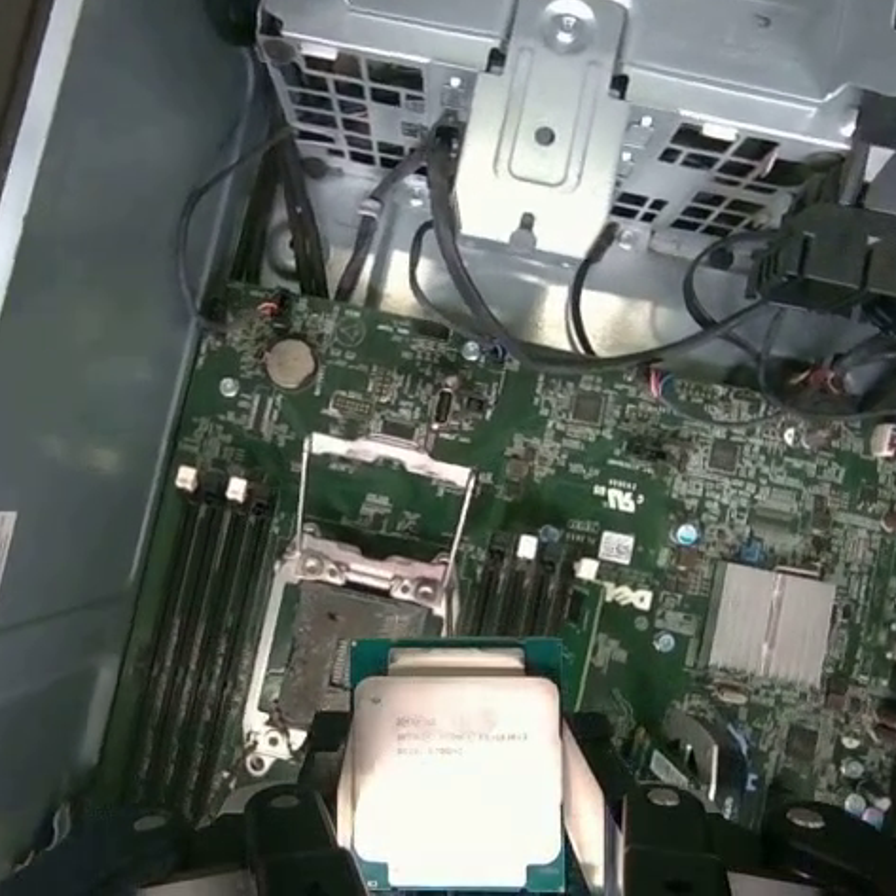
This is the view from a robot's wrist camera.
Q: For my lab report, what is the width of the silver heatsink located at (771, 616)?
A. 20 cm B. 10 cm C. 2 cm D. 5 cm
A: D.
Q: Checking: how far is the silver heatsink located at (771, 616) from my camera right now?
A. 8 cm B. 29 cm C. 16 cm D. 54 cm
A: B.
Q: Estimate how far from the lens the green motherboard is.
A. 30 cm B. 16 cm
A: A.
